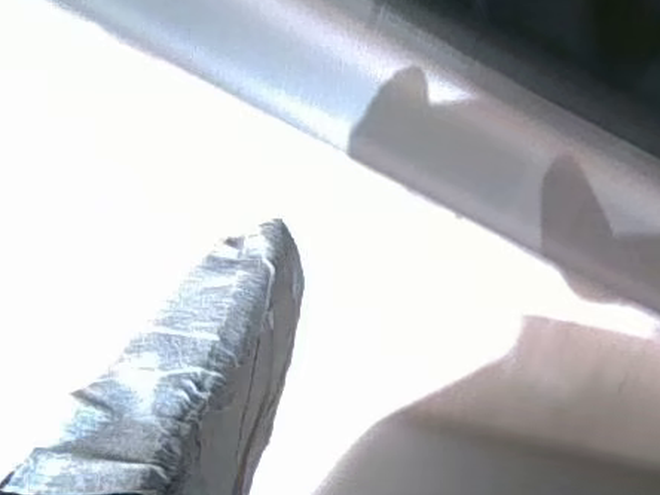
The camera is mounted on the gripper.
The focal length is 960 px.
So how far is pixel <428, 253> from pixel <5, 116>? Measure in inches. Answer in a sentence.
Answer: The distance is about 10.3in.
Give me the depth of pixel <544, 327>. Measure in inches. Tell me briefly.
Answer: Somewhere near 22.8in.
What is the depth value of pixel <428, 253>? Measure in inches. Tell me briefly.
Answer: 23.3in or so.
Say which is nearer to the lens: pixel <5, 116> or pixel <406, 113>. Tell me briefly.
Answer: Pixel <406, 113>, I think.
